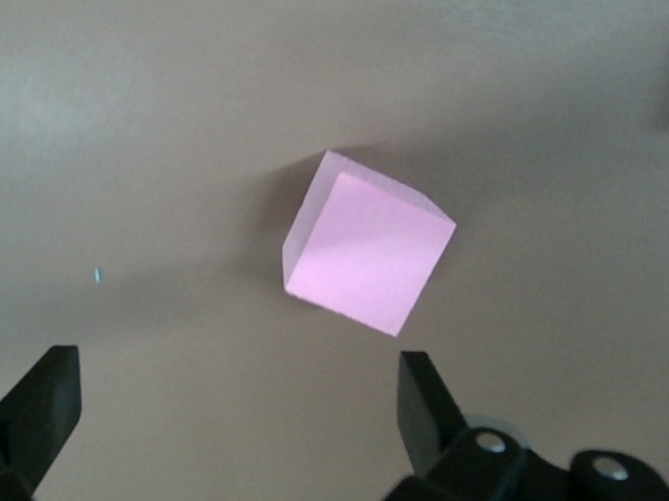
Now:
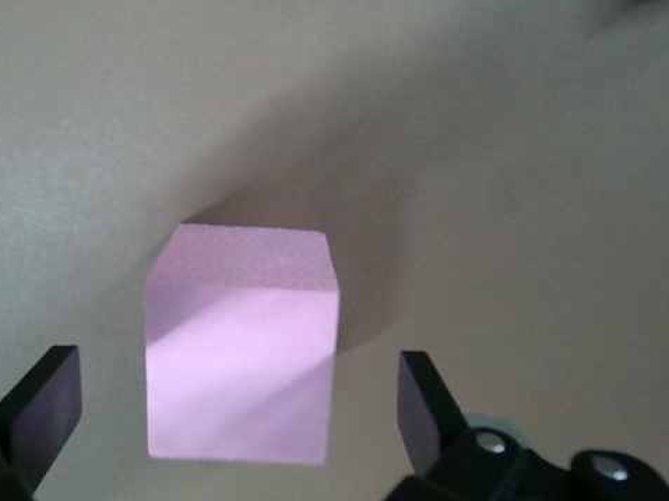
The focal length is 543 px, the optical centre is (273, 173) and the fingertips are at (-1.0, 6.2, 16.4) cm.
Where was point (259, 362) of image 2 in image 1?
[385, 252]
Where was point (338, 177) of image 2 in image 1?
[442, 164]
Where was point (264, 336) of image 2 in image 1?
[397, 237]
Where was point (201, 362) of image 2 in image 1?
[348, 239]
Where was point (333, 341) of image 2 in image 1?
[438, 256]
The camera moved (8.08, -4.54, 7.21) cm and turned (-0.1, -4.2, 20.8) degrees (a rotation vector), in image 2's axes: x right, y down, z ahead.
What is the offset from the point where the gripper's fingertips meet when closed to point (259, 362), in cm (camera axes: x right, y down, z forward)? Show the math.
In image 1: (385, 252)
Lens distortion: small
With the camera's turn undone = (385, 252) rotated by (0.1, 4.2, -20.8) degrees = (448, 200)
Parallax in x = 448 - 259 = 189 px
Pixels from centre = 448 - 273 = 175 px
Depth = (focal length * move right - pixels from centre * move ahead) / parallax = (543 * 8.08 - 175 * 7.21) / 189 = (4387.44 - 1261.75) / 189 = 3125.69 / 189 = 16.5 cm
Right of the camera = (x - centre x) * depth / focal length = (259 - 273) * 16.5 / 543 = -0.4 cm
Down from the camera = (y - centre y) * depth / focal length = (362 - 173) * 16.5 / 543 = 5.7 cm
Offset = (right, down, depth) - fingertips = (-0.4, 5.7, 16.5) - (-1.0, 6.2, 16.4) = (0.6, -0.5, 0.1) cm
Is that point where the fingertips would close? yes
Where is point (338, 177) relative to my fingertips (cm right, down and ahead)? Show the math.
In image 1: (442, 164)
Lens distortion: small
With the camera's turn undone = (442, 164) rotated by (0.1, 4.2, -20.8) degrees = (471, 95)
Parallax in x = 471 - 338 = 133 px
Pixels from centre = 471 - 273 = 198 px
Depth = (focal length * move right - pixels from centre * move ahead) / parallax = (543 * 8.08 - 198 * 7.21) / 133 = (4387.44 - 1427.58) / 133 = 2959.86 / 133 = 22.3 cm
Right of the camera = (x - centre x) * depth / focal length = (338 - 273) * 22.3 / 543 = 2.7 cm
Down from the camera = (y - centre y) * depth / focal length = (177 - 173) * 22.3 / 543 = 0.2 cm
Offset = (right, down, depth) - fingertips = (2.7, 0.2, 22.3) - (-1.0, 6.2, 16.4) = (3.7, -6.0, 5.9) cm
Is that point where the fingertips would close? no
